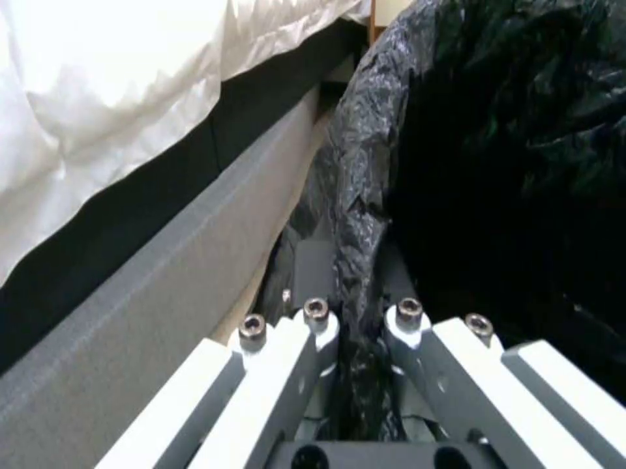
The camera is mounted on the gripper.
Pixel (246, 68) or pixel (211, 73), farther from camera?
Pixel (246, 68).

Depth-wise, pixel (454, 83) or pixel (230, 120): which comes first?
Pixel (454, 83).

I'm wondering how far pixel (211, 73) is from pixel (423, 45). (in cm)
34.5 centimeters.

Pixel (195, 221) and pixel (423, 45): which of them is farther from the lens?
Pixel (195, 221).

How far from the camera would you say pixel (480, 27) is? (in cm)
14.8 centimeters.

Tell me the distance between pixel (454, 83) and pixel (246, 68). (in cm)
44.4 centimeters.

